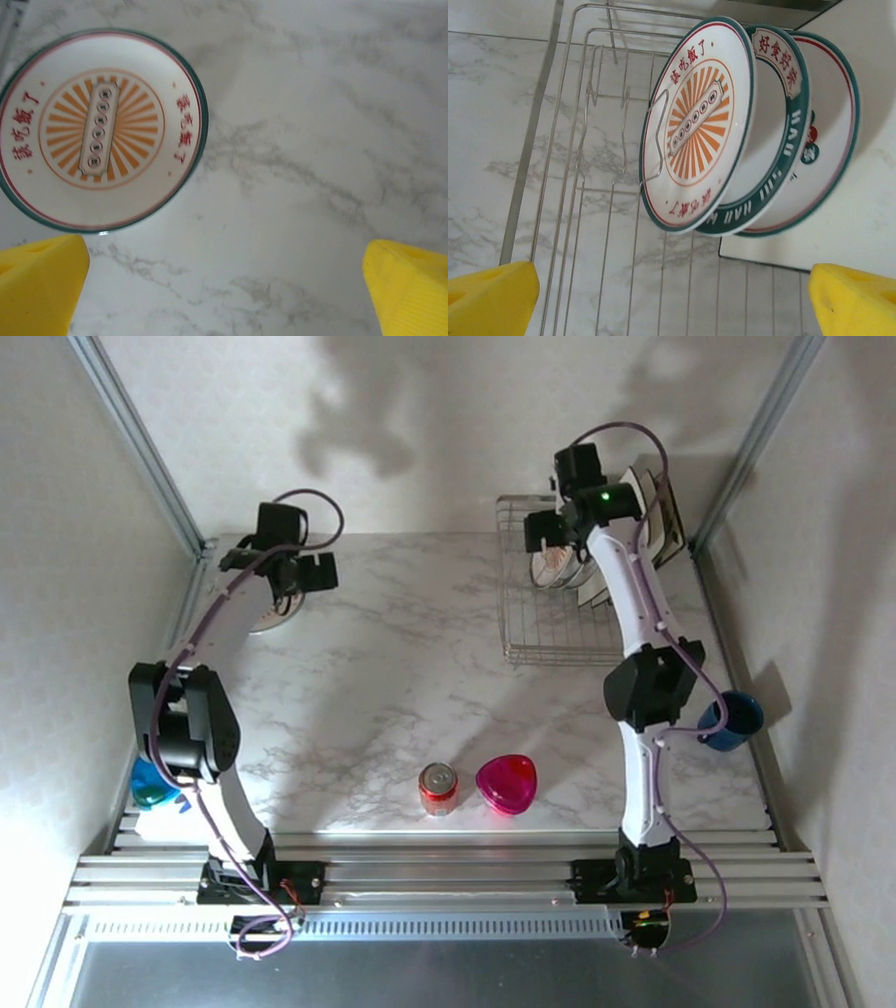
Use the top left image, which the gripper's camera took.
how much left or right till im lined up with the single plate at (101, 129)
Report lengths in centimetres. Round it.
Something like 12cm left.
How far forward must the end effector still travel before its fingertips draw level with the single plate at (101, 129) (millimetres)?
The single plate at (101, 129) is 183mm ahead.
